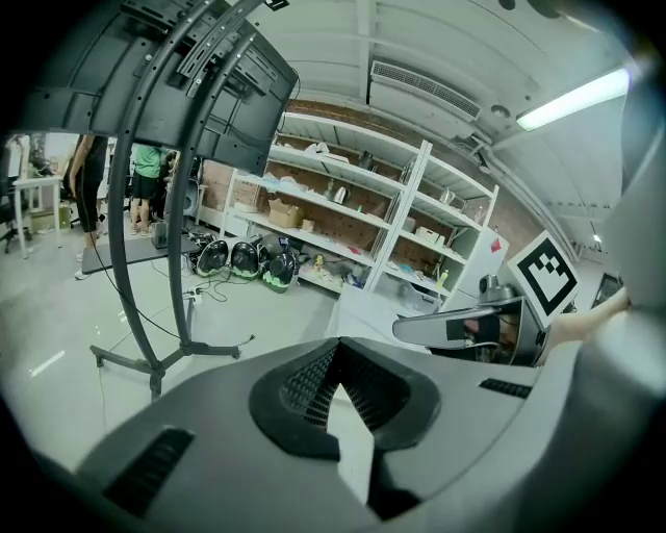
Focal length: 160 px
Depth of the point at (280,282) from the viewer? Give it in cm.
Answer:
About 150.3 cm.
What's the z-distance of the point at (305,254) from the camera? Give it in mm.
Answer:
About 2230 mm.
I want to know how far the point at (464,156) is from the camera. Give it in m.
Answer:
About 1.618 m.
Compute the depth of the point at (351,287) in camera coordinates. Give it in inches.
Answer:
About 60.8 in.
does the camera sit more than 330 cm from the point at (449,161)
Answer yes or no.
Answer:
No.
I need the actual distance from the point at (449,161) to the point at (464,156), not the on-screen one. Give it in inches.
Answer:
About 11.6 in.
